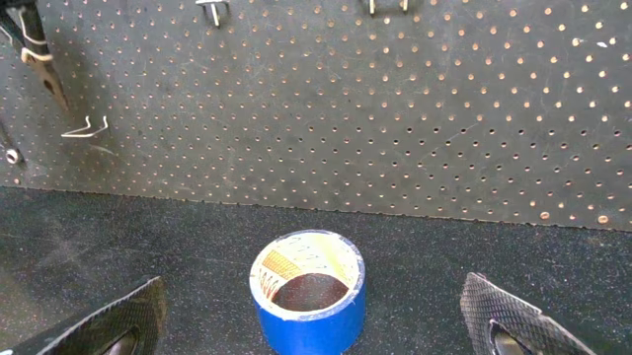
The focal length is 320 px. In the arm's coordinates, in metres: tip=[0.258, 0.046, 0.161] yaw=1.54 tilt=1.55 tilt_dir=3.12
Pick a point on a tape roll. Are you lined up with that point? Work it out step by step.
Tape roll: at (307, 330)
Spot straight below the gripper: below the picture
Gap right in the picture ≈ -0.014 m
Gap up in the picture ≈ 0.063 m
Picture right, in the arm's axes = (cos(yaw), sin(yaw)) = (cos(1.54), sin(1.54)) = (0.031, 1.000)
Picture up, in the arm's axes = (-sin(yaw), cos(yaw)) = (-1.000, 0.031)
Move = gap right × picture right + gap up × picture up = -0.014 × (0.031, 1.000) + 0.063 × (-1.000, 0.031) = (-0.063, -0.012) m
Target = tip + move = (0.258, 0.046) + (-0.063, -0.012) = (0.195, 0.034) m
Length of the move = √((-0.063)² + (-0.012)²) = 0.064 m
Lined up (within 0.02 m)? 0.064 ≥ 0.02, so no
